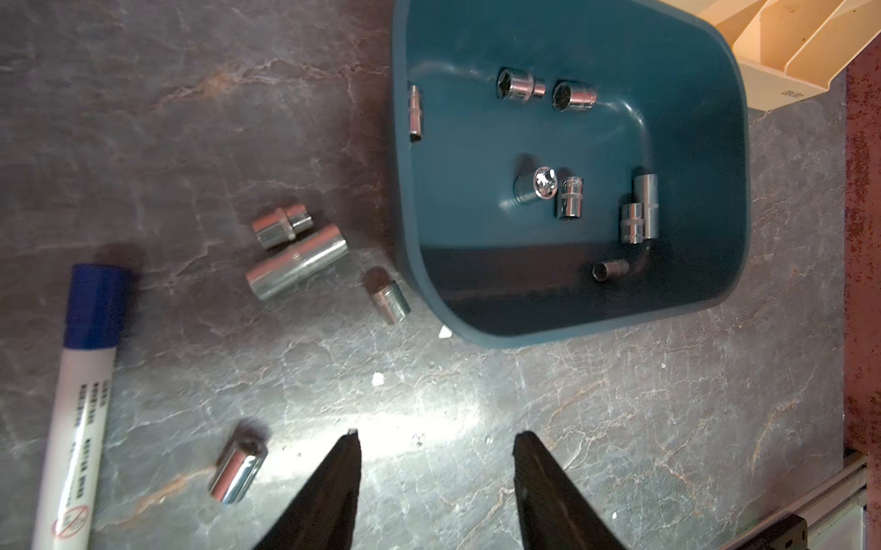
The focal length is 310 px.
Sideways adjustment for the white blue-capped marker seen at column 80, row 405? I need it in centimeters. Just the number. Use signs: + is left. 13.9
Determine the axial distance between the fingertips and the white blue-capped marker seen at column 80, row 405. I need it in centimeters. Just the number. 2.3
